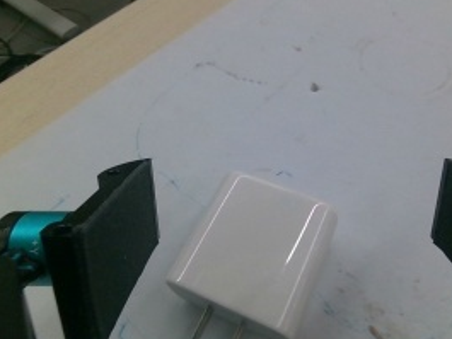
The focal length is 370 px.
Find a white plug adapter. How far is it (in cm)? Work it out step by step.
Location: (243, 273)
Endpoints: (183, 250), (308, 297)
Size in pixels = √((308 - 183)² + (297 - 250)²) = 134 px
Actual size ≈ 4.6 cm
Distance = focal length · actual size / size in pixels = 370 · 4.6 / 134 = 12.7 cm
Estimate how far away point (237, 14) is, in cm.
23.7
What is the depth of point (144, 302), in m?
0.145
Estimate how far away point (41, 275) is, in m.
0.075
